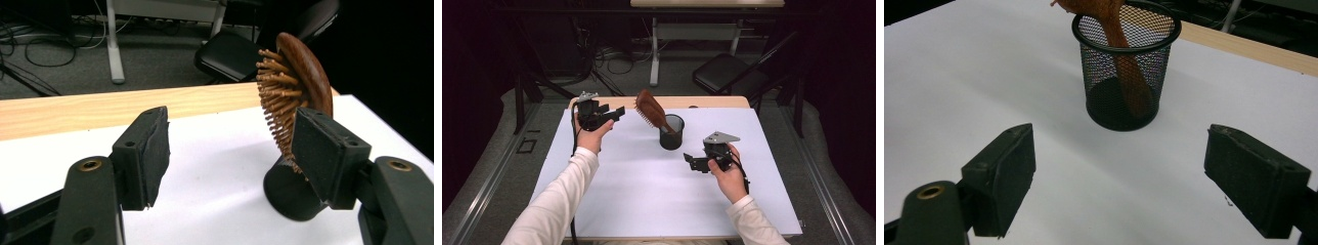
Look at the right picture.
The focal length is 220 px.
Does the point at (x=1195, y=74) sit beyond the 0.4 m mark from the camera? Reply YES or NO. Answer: NO
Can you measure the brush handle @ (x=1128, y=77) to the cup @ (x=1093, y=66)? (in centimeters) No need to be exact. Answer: Approx. 3 cm
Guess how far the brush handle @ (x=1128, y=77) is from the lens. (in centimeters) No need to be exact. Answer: Approx. 18 cm
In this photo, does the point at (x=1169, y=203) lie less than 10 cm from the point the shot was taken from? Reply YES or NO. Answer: NO
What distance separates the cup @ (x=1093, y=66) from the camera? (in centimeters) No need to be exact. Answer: Approx. 19 cm
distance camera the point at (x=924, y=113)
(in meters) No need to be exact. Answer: Approx. 0.26 m
